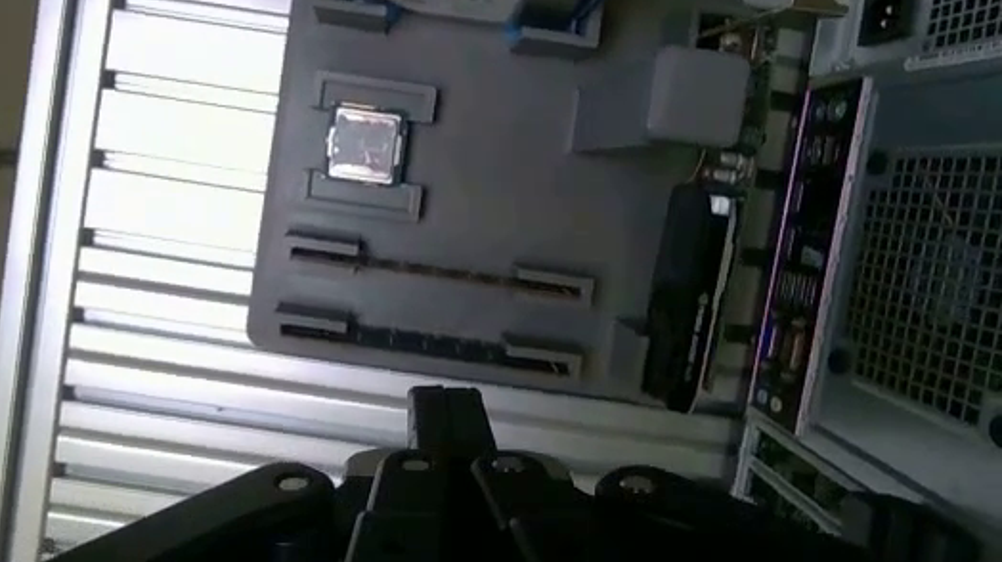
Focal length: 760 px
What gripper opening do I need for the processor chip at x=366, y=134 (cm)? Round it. 3 cm
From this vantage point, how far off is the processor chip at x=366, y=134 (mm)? 353 mm
